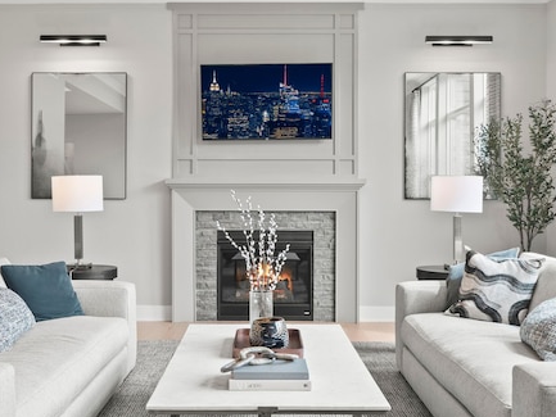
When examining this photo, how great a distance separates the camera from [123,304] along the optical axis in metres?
3.75

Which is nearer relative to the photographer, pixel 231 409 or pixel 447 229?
pixel 231 409

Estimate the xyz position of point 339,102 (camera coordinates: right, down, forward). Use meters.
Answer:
(0.55, -0.95, 5.51)

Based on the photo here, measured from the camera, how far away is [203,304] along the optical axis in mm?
5528

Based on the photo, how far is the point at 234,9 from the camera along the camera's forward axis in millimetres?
5434

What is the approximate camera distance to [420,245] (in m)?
5.57

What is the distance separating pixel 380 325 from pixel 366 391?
314 centimetres

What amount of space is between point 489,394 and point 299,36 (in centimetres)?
387

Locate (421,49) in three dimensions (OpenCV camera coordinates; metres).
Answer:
(1.28, -1.41, 5.50)

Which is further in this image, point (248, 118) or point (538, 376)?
point (248, 118)

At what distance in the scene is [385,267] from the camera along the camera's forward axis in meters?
5.59

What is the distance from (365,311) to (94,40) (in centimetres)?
338

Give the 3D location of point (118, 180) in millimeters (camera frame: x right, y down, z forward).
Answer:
(-1410, -251, 5488)

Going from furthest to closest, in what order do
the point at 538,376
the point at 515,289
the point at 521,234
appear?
the point at 521,234 → the point at 515,289 → the point at 538,376

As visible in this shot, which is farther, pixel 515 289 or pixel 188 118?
pixel 188 118

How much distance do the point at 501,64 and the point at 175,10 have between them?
2.93 meters

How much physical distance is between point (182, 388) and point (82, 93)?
148 inches

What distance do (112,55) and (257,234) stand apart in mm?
2046

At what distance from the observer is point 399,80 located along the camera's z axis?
5.51 meters

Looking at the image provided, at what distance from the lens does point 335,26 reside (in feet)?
17.9

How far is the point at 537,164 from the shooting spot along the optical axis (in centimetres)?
533

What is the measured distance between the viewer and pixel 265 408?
2218 millimetres

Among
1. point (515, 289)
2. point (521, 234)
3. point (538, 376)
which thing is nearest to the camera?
point (538, 376)
